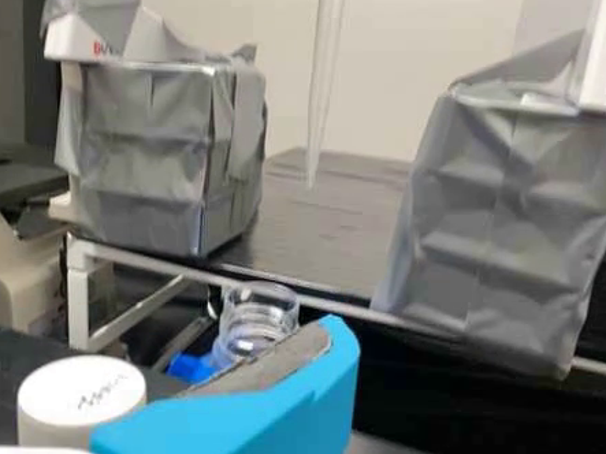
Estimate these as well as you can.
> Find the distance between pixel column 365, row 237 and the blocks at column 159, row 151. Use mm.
about 178mm
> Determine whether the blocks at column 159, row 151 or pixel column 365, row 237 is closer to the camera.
the blocks at column 159, row 151
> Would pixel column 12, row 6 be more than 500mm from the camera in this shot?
yes
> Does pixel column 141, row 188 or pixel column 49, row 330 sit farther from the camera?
pixel column 49, row 330
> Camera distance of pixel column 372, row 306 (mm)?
about 315mm
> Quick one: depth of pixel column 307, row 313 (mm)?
about 361mm
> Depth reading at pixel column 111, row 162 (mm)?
about 364mm
